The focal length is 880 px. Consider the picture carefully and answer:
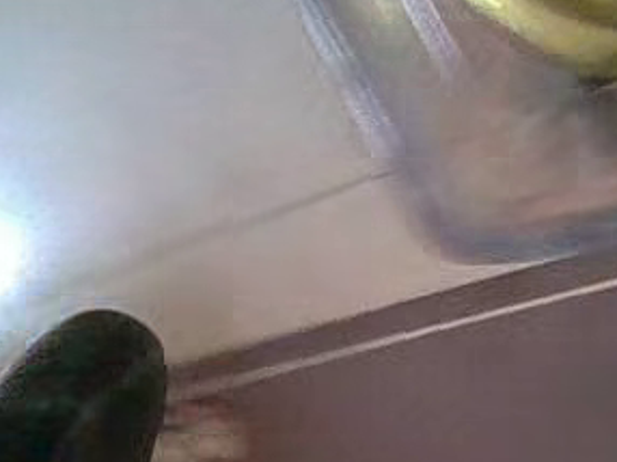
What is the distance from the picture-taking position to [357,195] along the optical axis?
2.208 feet

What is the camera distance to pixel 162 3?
0.685m

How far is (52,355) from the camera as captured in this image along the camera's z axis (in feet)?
0.276

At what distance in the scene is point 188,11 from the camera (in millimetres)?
678

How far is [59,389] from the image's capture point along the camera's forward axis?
0.081 m

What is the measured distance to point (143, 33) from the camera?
70.2 cm

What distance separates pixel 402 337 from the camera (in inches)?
28.41

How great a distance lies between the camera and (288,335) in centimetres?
75.7

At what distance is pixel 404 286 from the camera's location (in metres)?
0.692
